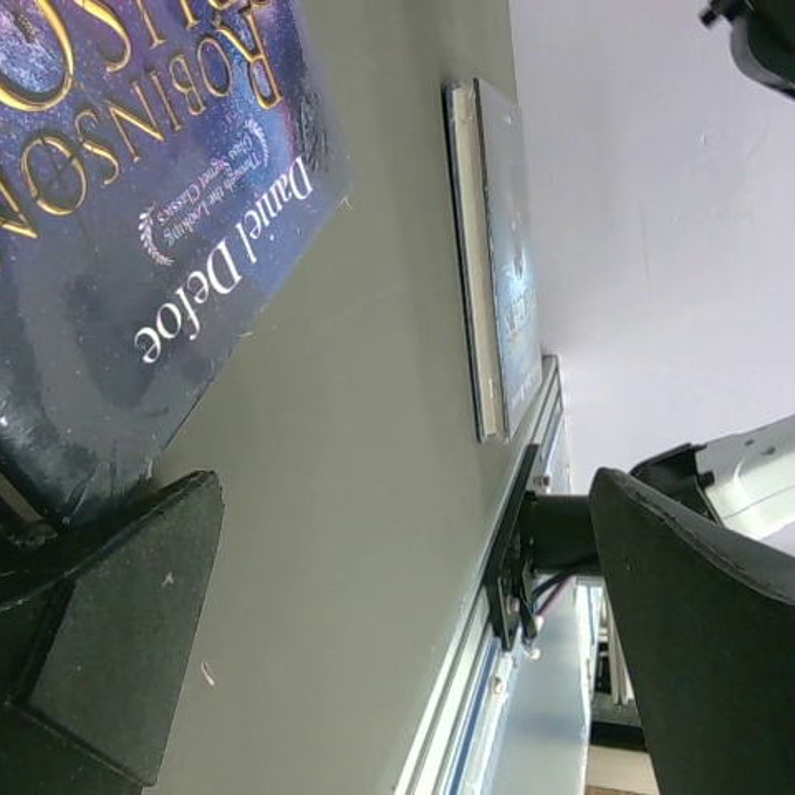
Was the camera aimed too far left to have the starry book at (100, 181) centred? no
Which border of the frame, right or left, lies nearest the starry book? left
